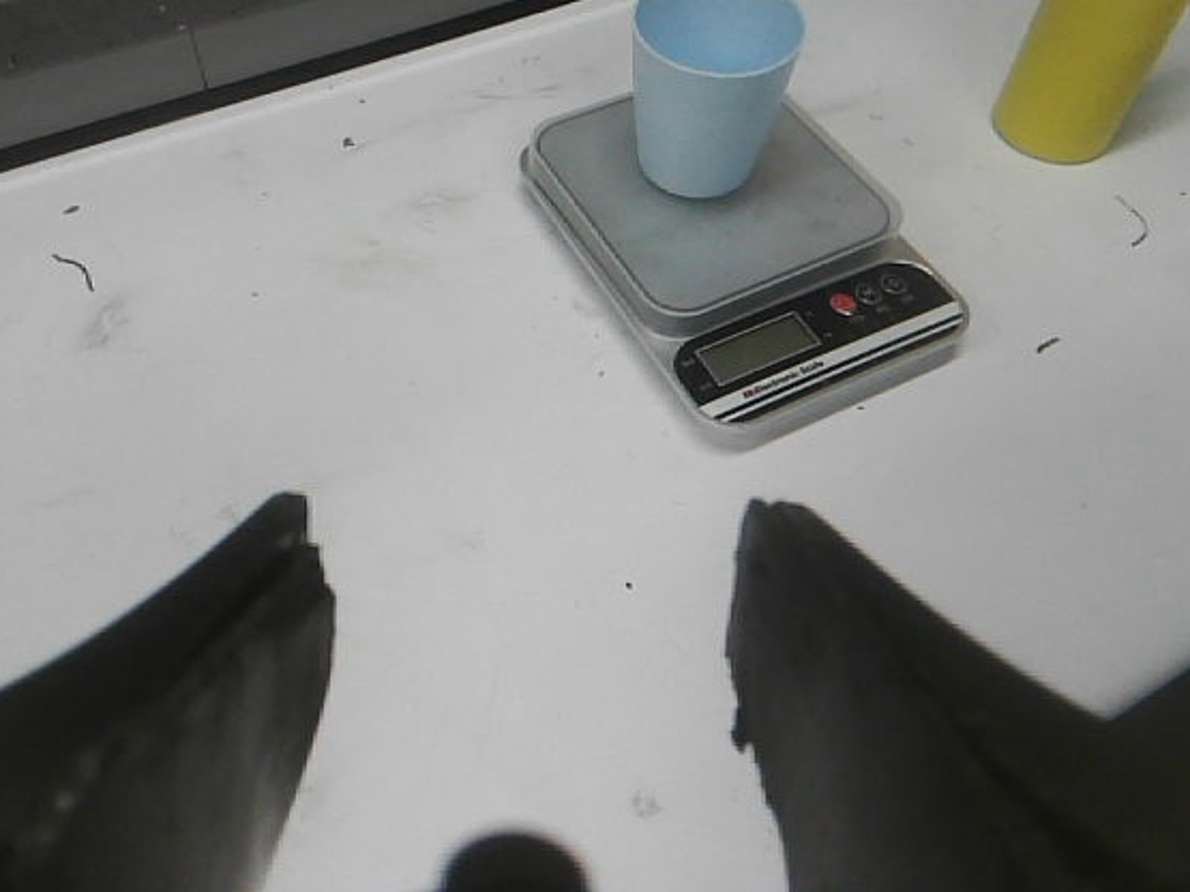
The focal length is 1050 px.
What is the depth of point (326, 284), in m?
0.516
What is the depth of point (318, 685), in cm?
11.3
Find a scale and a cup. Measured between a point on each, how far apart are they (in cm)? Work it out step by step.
Scale: at (781, 303), depth: about 48.2 cm
Cup: at (719, 35), depth: about 49.2 cm
Offset in the image plane: about 12.8 cm
Depth offset = 49.2 - 48.2 = 1.0 cm
Total distance = sqrt(offset in the image plane^2 + depth offset^2) = sqrt(12.8^2 + 1.0^2) = 12.8 cm
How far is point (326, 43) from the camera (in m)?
0.610
